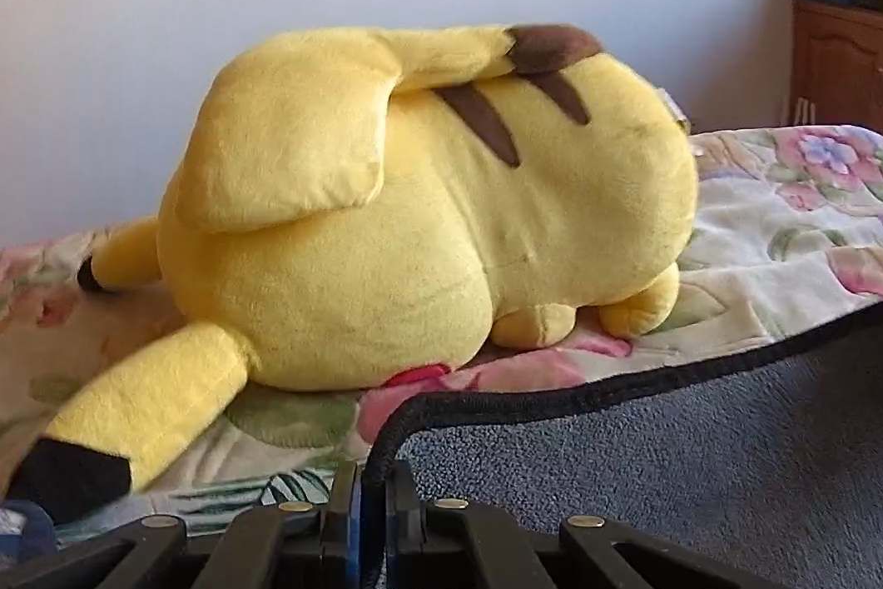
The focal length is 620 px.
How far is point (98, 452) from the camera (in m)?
0.292
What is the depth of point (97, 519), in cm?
28.5
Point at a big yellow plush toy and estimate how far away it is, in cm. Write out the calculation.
Position in the image: (374, 204)
Endpoints: (261, 44), (371, 386)
Size in the image = √((371 - 261)² + (386 - 44)²) = 359 px
Physical size ≈ 22.0 cm
Depth = focal length · physical size / size in the image = 620 · 22.0 / 359 = 38.0 cm
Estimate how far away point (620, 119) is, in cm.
37.0
